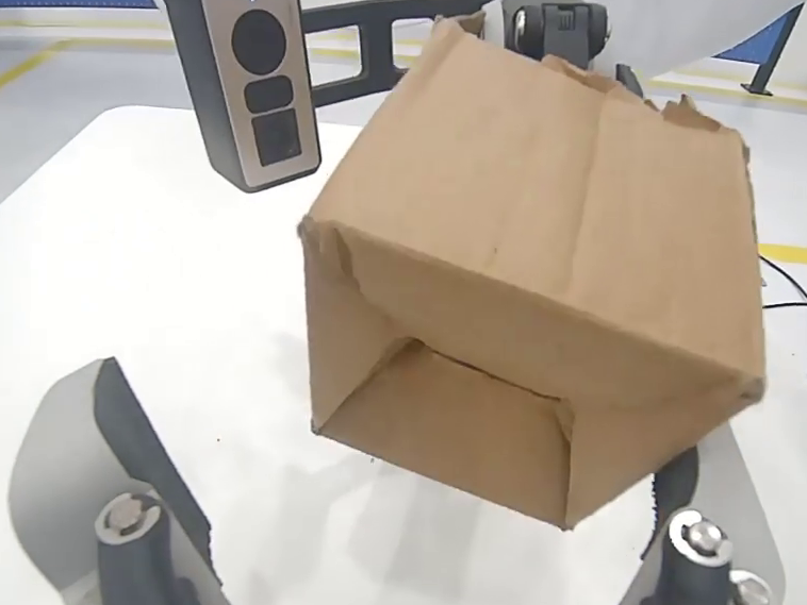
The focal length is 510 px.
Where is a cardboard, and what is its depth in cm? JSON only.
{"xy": [533, 255], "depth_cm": 8.3}
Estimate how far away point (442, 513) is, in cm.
24.4
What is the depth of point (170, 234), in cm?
37.3
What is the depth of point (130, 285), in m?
0.330
